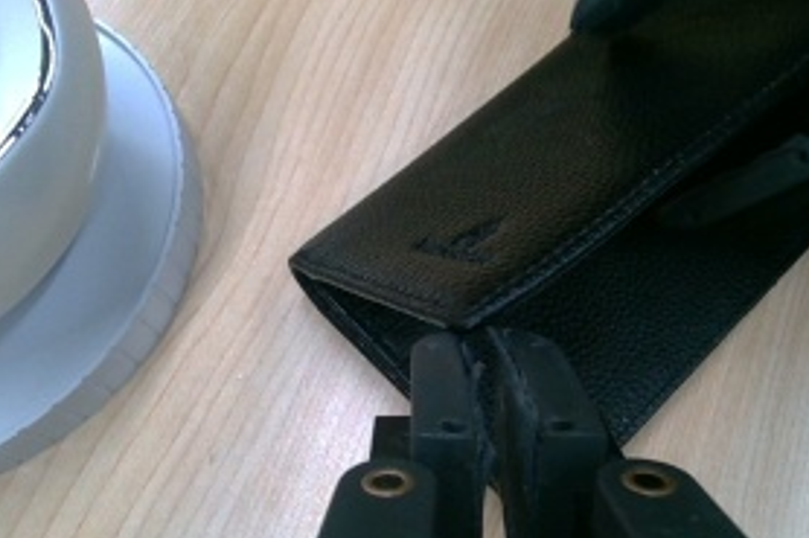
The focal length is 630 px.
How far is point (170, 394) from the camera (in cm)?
17.8
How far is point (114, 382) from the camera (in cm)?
17.6
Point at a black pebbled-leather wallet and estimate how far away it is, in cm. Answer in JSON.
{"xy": [595, 225], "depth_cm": 12.4}
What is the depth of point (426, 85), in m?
0.211
